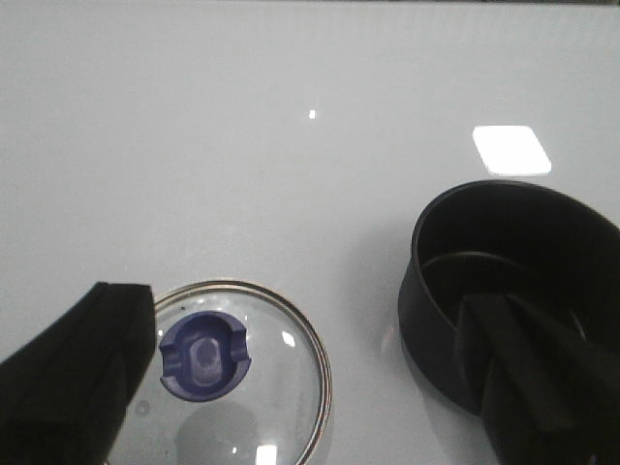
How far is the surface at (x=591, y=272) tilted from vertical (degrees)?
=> 1
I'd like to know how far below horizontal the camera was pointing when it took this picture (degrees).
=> 51
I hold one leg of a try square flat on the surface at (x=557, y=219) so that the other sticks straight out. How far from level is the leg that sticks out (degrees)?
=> 3
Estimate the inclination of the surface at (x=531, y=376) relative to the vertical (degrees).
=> 64
